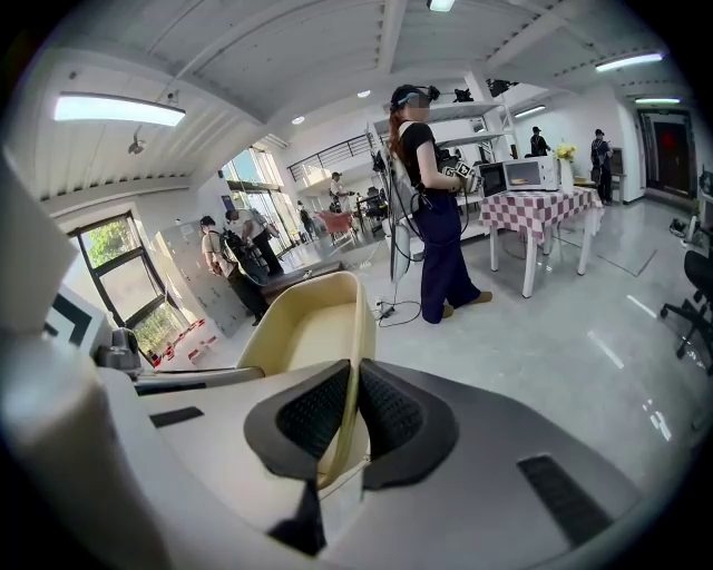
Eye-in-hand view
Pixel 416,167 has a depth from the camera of 721 mm.
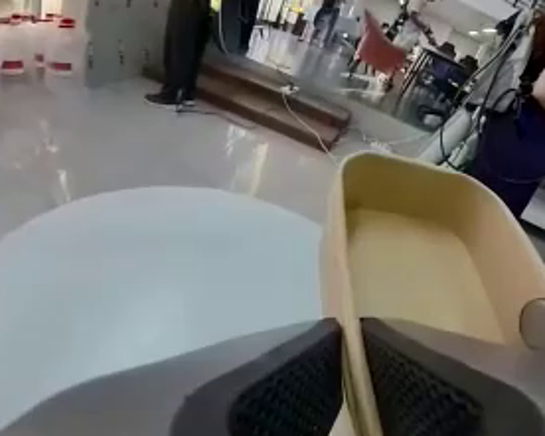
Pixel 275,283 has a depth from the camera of 339 mm.
